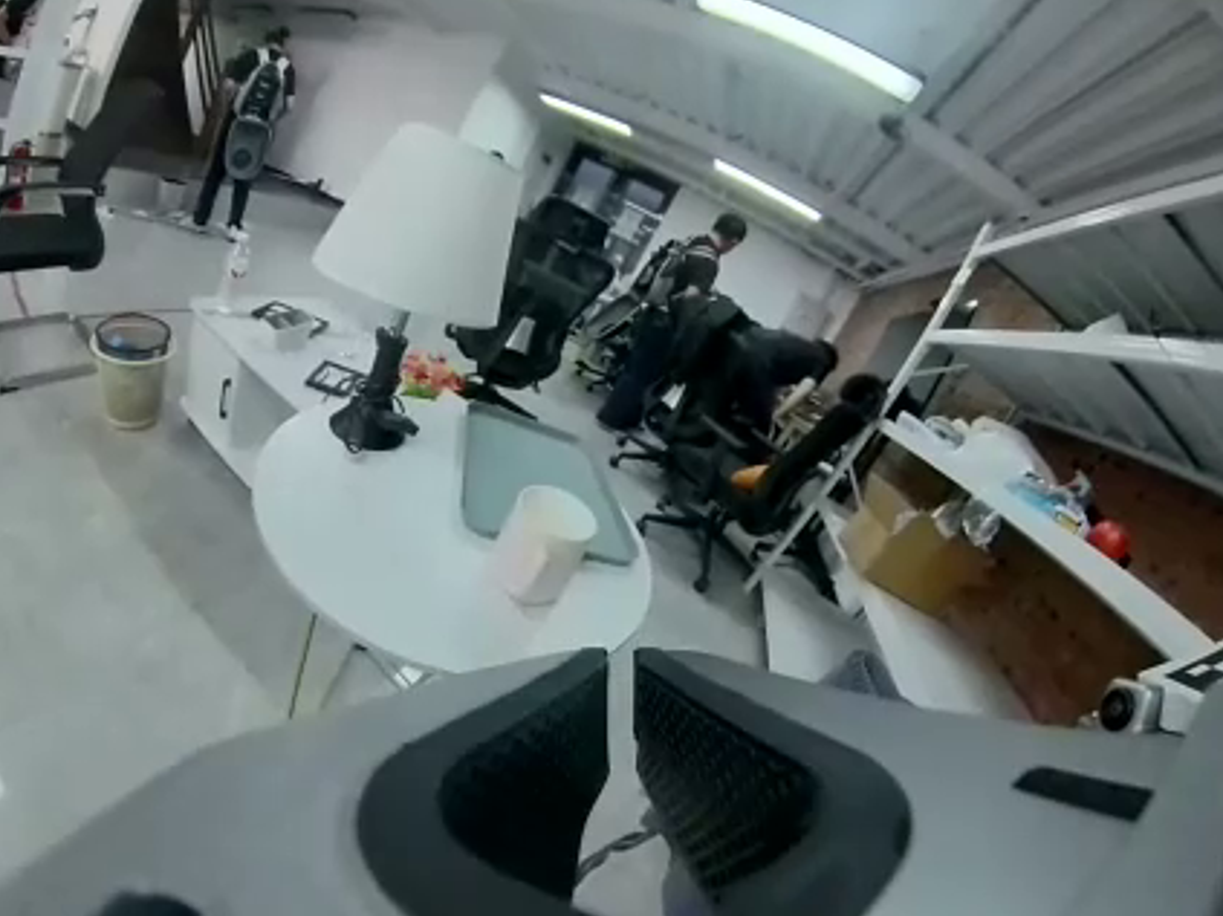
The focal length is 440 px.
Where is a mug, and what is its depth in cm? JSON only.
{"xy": [545, 544], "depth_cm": 37.6}
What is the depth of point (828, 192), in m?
3.941
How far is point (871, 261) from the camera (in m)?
4.341
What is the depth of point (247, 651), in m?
0.695
